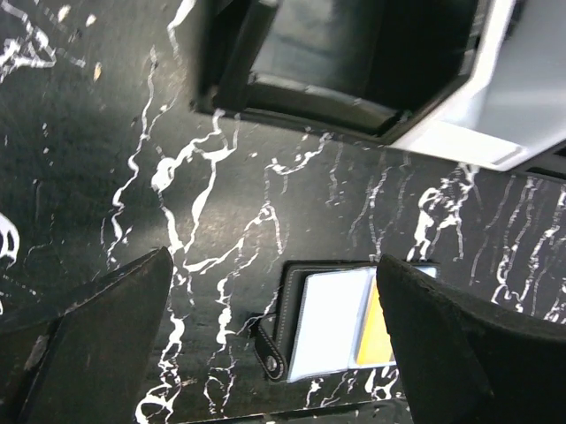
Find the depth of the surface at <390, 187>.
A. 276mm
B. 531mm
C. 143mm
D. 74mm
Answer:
A. 276mm
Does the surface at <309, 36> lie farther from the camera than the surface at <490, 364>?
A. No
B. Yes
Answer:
B. Yes
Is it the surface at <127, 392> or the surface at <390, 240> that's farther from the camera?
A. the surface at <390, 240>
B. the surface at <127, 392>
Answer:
A. the surface at <390, 240>
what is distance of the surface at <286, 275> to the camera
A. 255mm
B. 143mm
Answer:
A. 255mm
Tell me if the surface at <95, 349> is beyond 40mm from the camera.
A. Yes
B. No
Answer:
A. Yes
